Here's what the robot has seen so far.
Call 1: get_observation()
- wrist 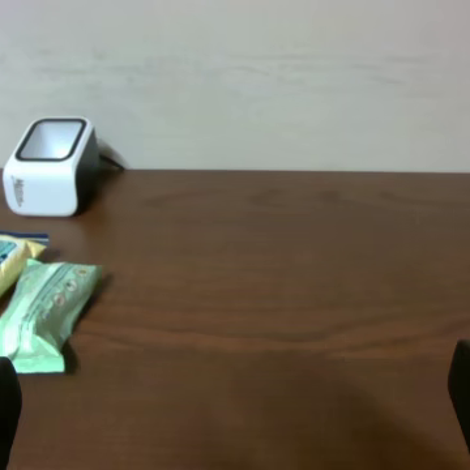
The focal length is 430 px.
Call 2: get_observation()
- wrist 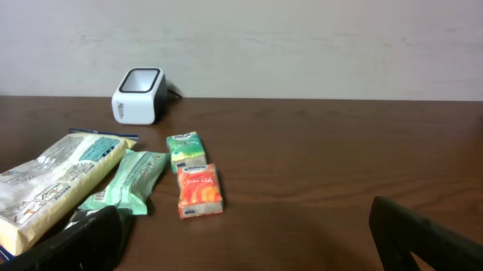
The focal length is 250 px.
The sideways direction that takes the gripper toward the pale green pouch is left.
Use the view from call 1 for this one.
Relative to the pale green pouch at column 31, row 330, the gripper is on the right.
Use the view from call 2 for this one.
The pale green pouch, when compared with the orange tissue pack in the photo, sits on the left.
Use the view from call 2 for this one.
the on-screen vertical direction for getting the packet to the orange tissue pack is down
